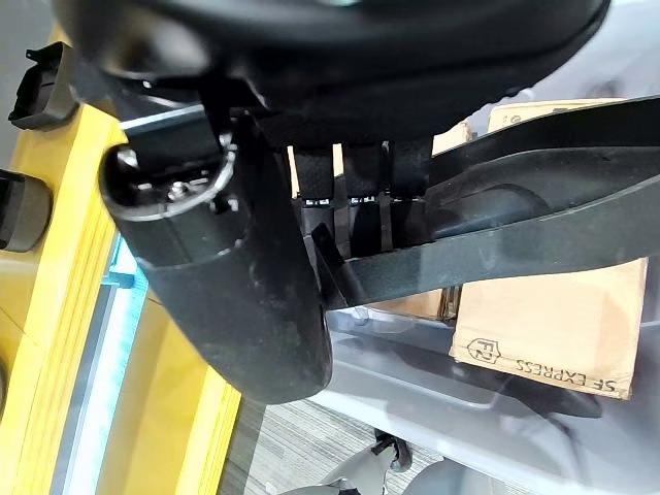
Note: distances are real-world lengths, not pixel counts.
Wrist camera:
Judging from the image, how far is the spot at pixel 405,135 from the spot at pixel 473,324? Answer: 29.9 centimeters.
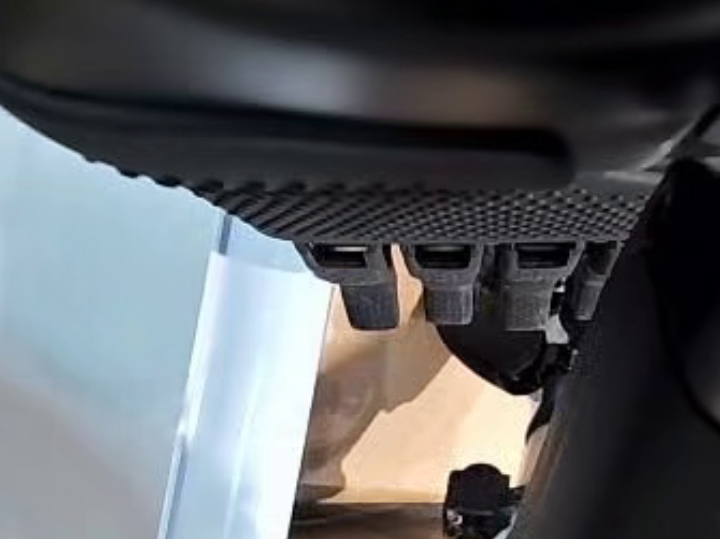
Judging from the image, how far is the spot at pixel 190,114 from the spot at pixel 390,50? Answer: 2.0 centimeters.
